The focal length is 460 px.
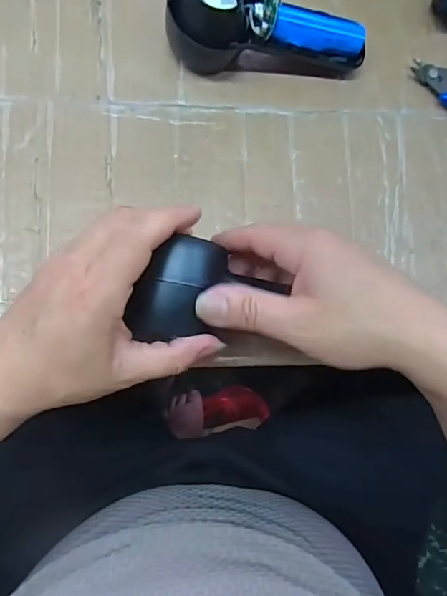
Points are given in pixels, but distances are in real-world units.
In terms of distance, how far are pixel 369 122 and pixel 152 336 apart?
0.24 metres

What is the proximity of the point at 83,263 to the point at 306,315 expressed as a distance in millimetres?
124

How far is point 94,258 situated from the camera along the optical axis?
25.4cm

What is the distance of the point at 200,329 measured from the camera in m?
0.29

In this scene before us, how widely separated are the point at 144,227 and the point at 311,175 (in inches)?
6.32

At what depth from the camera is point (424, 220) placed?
1.162ft

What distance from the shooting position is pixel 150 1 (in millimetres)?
366

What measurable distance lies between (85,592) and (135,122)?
1.020 feet

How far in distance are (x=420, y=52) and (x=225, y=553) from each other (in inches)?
15.99

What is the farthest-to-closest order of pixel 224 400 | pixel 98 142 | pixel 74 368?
1. pixel 224 400
2. pixel 98 142
3. pixel 74 368

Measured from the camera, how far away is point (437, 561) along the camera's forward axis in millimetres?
1048

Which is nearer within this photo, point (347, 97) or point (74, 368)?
point (74, 368)

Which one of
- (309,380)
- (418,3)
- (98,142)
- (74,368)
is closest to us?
(74,368)

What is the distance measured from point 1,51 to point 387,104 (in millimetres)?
297

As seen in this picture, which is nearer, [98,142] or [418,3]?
[98,142]

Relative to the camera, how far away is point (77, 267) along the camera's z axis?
0.25m

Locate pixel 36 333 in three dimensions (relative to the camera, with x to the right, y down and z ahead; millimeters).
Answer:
(-99, 20, 254)

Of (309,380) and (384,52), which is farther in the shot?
(309,380)

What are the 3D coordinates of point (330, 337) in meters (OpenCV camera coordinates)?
(0.058, 0.022, 0.239)

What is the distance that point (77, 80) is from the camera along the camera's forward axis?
1.165 feet

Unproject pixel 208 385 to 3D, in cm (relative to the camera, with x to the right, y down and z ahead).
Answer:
(-3.1, 20.3, 105.3)

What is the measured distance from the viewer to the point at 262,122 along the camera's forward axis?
35.8 cm

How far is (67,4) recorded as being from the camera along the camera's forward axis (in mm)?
363
